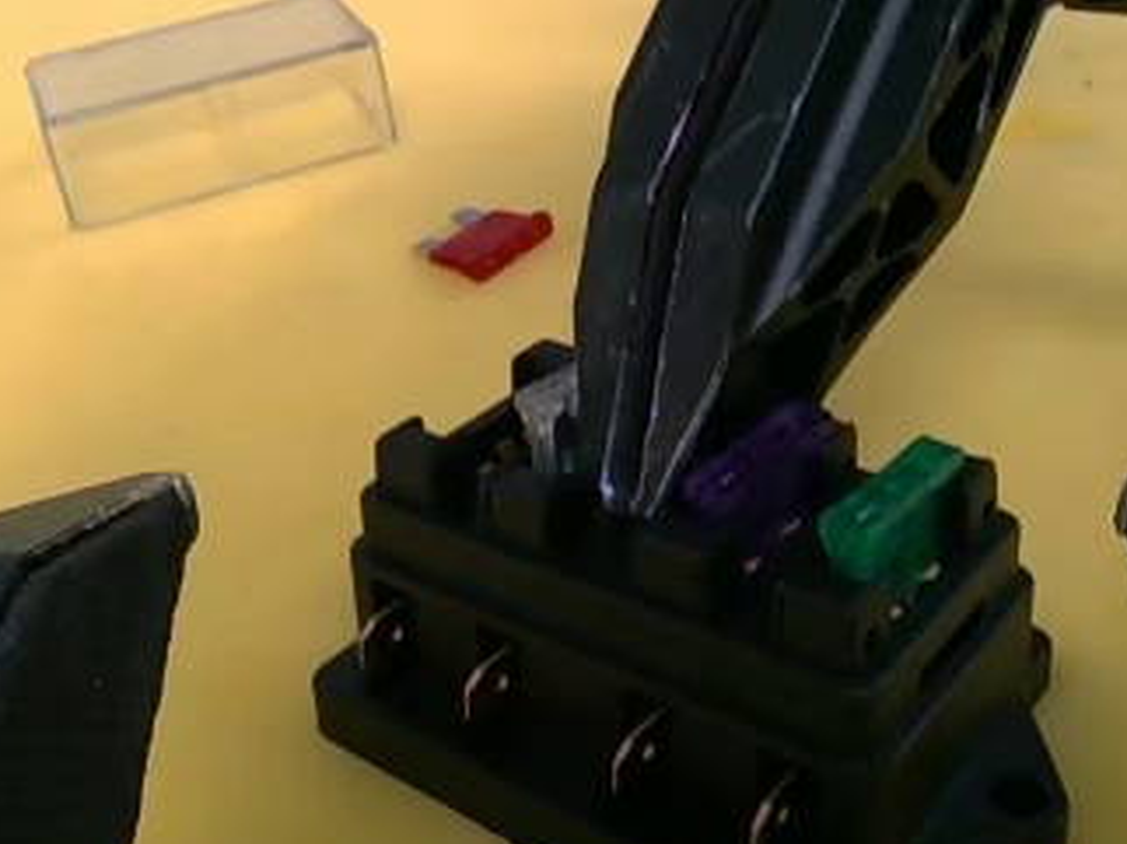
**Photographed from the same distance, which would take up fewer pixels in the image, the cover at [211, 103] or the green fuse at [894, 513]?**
the green fuse

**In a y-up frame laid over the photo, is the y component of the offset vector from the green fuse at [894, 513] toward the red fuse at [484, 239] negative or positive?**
positive

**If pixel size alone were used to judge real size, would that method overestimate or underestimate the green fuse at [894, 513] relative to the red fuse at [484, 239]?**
overestimate

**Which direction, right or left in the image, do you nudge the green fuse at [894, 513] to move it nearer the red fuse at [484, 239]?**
left

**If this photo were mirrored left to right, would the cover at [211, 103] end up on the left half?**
no

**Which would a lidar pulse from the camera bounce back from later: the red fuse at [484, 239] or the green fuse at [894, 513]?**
the red fuse

